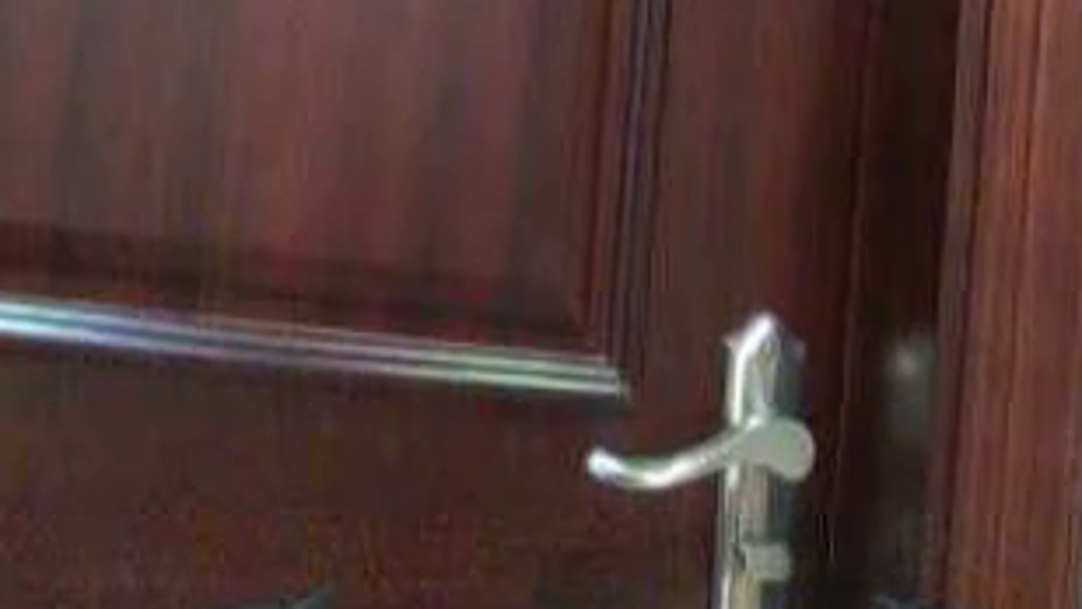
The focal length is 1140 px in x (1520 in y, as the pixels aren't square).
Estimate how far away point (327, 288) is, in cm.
56.8
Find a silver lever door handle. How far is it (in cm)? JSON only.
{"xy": [779, 442], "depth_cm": 55.5}
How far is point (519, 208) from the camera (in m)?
0.584
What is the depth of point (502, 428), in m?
0.574
